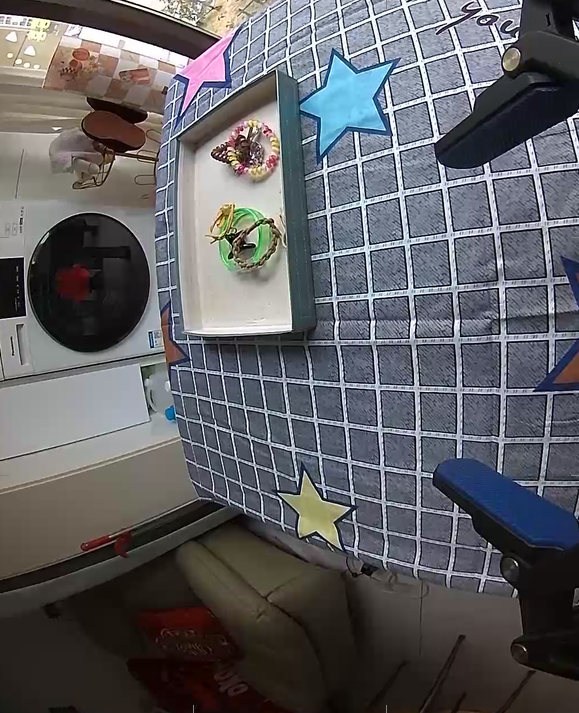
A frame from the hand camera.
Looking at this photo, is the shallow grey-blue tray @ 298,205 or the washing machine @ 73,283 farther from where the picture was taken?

washing machine

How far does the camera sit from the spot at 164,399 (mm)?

1387

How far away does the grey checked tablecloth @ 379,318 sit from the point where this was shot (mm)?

308

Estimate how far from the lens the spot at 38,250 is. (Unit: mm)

951

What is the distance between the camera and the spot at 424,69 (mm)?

219

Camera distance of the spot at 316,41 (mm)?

281

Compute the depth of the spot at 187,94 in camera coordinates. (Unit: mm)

462

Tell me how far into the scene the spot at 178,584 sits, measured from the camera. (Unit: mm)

1106

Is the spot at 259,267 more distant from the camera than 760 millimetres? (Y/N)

N

